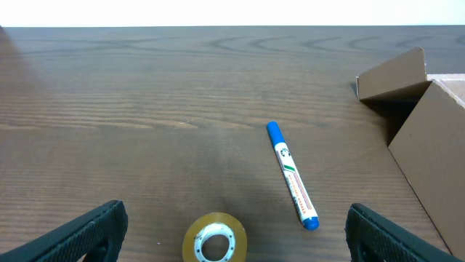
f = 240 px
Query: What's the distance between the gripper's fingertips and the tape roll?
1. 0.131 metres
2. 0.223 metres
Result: 1
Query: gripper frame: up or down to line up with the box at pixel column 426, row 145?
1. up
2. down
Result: 2
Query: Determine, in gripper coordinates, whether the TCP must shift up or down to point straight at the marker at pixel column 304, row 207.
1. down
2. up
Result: 1
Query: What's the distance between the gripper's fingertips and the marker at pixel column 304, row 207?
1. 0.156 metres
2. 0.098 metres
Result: 1
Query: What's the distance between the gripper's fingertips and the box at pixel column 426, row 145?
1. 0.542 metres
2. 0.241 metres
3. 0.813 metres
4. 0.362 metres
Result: 2
